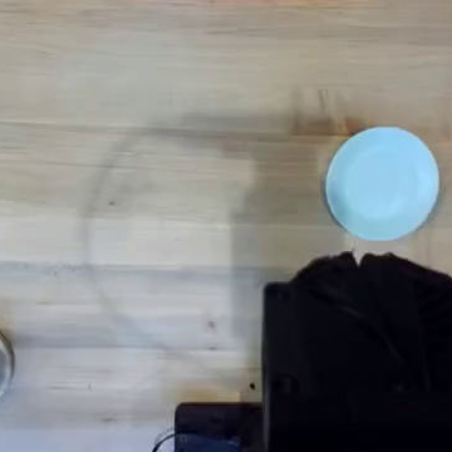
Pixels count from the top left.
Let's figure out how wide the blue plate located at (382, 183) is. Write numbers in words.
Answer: Twelve centimetres
